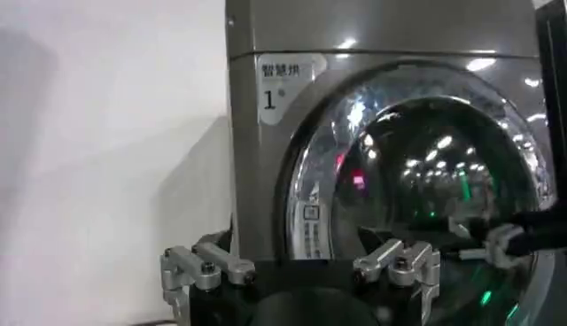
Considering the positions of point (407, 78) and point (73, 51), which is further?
point (73, 51)

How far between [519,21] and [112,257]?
151.3 centimetres

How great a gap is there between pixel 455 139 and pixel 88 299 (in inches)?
54.84

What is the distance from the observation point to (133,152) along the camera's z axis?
1.263 metres

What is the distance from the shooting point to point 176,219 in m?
1.265

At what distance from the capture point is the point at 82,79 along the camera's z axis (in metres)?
1.260

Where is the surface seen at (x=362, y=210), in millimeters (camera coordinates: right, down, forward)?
(142, 79, 528)

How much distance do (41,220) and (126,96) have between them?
1.987 feet

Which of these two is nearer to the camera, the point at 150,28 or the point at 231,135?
the point at 231,135

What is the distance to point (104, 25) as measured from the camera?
51.42 inches

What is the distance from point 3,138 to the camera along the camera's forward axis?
1.168 m

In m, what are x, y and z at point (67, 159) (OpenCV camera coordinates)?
(-0.901, -0.029, 1.207)

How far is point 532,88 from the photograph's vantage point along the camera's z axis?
25.09 inches

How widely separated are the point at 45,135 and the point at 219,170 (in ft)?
2.365

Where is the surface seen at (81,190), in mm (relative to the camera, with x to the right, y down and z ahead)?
(-839, 100, 1203)

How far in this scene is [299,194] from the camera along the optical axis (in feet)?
1.539

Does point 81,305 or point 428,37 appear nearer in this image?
point 428,37

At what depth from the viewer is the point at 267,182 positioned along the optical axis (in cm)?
50.6

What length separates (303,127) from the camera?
1.682ft

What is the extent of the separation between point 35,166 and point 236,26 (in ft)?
3.785

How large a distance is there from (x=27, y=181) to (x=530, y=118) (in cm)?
166.5
